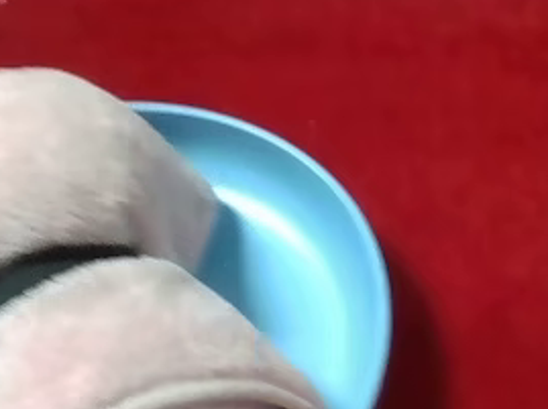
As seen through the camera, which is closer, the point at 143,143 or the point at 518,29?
the point at 143,143

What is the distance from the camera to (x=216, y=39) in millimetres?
548

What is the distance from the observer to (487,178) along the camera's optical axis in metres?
0.48

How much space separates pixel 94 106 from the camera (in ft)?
1.39

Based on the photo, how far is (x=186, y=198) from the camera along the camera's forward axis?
0.44m

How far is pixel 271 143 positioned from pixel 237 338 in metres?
0.11

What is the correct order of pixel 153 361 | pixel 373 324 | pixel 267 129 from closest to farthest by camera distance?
pixel 153 361 < pixel 373 324 < pixel 267 129

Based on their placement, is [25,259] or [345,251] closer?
[25,259]

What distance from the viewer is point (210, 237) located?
0.47 metres

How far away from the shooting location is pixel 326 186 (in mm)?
443

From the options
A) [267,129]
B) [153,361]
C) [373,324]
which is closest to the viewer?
[153,361]

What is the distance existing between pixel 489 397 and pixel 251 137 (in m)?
0.13

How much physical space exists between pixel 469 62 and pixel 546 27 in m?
0.04

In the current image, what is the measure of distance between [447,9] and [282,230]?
0.477 ft

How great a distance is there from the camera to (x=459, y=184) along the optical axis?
48.1 cm

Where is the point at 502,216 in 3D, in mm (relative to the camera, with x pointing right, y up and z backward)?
(87, -5, -468)

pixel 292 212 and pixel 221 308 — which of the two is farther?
pixel 292 212

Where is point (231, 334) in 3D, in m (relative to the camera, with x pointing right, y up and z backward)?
(-0.012, -0.038, -0.368)

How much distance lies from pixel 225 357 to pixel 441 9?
0.24 metres

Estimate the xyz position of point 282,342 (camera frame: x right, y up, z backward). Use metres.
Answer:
(0.003, -0.049, -0.438)

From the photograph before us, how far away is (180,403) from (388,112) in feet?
0.66

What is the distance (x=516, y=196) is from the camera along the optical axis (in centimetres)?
47.4

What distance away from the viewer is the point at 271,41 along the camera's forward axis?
544 mm
